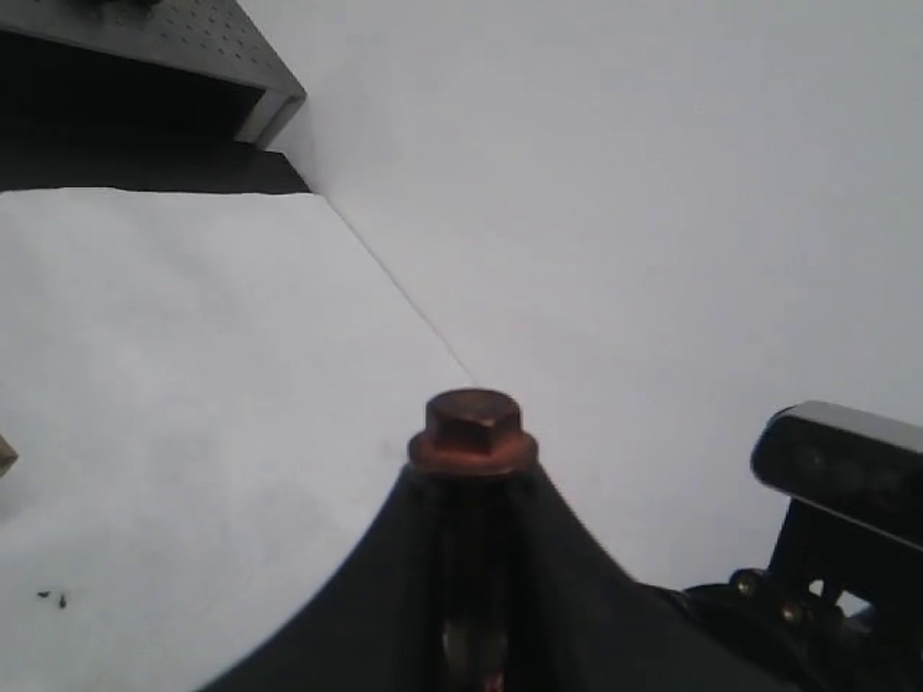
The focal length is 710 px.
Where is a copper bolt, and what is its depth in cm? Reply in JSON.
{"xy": [472, 436], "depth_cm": 10.4}
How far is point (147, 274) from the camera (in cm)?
51.9
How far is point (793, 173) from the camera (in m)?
0.586
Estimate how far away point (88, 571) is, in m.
0.355
